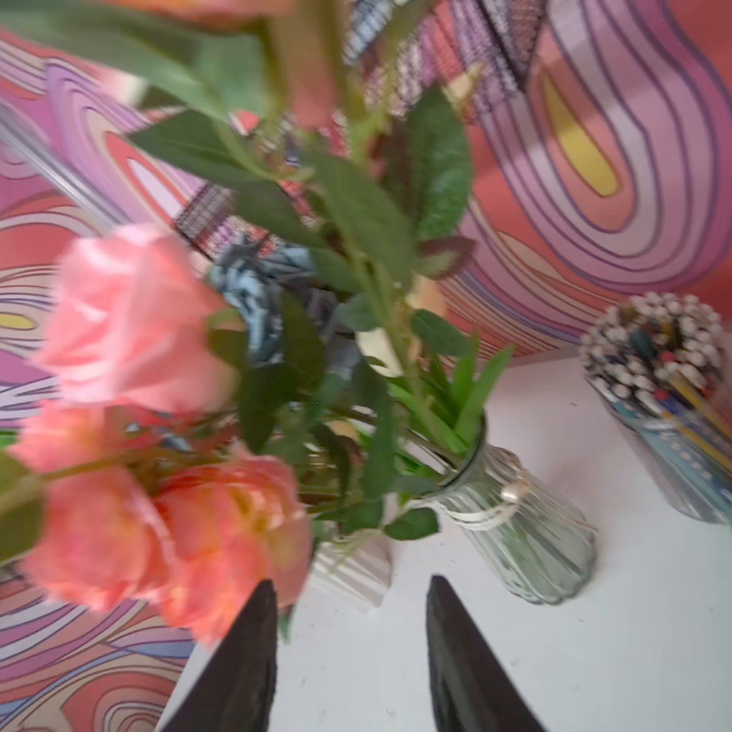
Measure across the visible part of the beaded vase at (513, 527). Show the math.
Actual size ~ 8.3 cm
Edges: (485, 559), (548, 490)
Apparent size = sqrt((548 - 485)**2 + (559 - 490)**2) = 93 px
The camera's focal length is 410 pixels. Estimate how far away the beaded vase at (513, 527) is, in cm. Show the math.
Depth = focal length * actual size / apparent size = 410 * 8.3 / 93 = 36.6 cm
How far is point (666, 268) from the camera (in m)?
0.46
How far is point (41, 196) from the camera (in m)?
0.75
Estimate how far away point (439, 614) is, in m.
0.08
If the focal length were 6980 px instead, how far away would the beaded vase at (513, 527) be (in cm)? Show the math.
Depth = focal length * actual size / apparent size = 6980 * 8.3 / 93 = 622.9 cm
